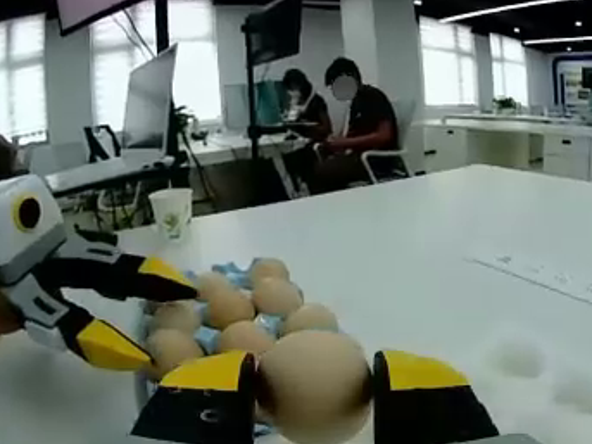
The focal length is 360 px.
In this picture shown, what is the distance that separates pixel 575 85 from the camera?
16.171ft

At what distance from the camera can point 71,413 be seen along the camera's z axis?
212 millimetres

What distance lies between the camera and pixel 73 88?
374.7 centimetres

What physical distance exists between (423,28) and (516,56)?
205.7 centimetres

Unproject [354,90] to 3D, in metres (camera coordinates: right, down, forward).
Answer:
(0.385, -0.861, 2.266)

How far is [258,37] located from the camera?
5.924 feet

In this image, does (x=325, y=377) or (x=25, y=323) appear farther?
(x=25, y=323)

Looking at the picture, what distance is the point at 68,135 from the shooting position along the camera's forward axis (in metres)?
3.841

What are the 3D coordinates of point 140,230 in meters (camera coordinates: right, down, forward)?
(-0.302, 0.022, 0.665)

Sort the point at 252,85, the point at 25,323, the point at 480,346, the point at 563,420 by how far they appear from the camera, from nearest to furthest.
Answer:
the point at 563,420 → the point at 25,323 → the point at 480,346 → the point at 252,85

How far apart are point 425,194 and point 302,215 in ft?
0.943

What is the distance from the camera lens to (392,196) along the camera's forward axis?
0.779 m

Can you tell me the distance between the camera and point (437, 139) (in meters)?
3.207

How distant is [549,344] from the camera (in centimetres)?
24.3

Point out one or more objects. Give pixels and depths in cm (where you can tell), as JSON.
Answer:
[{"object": "egg tray", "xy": [239, 275]}, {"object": "carried egg", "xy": [311, 387], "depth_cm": 9.9}, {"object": "long white table", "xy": [480, 242], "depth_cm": 47.4}]

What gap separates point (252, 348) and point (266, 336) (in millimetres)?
18

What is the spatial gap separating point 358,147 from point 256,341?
2.052m

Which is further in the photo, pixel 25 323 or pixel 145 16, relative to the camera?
pixel 145 16
